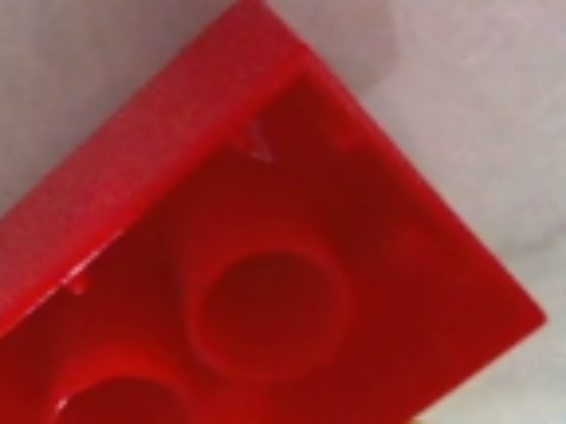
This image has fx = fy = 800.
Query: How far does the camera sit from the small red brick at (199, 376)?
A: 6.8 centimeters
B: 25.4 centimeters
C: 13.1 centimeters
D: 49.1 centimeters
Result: A
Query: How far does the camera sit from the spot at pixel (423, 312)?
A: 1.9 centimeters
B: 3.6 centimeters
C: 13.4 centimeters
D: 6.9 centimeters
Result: D
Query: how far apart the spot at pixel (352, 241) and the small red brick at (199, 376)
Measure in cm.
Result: 1.7 centimeters
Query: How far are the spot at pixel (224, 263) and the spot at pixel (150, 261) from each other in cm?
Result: 0.9 centimeters
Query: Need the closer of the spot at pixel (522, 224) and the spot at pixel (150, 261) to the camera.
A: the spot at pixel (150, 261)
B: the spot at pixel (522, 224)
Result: A
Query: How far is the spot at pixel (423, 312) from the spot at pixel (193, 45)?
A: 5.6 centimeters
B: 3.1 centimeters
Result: B
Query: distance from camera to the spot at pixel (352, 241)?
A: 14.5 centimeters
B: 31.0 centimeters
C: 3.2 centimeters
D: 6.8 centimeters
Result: D
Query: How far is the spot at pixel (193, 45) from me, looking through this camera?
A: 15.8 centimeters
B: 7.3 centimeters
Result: B
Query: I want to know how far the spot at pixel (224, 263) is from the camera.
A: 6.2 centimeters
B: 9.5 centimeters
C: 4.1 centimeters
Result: A
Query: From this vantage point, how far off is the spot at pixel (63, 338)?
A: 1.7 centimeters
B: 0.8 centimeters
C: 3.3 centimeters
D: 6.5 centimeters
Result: D
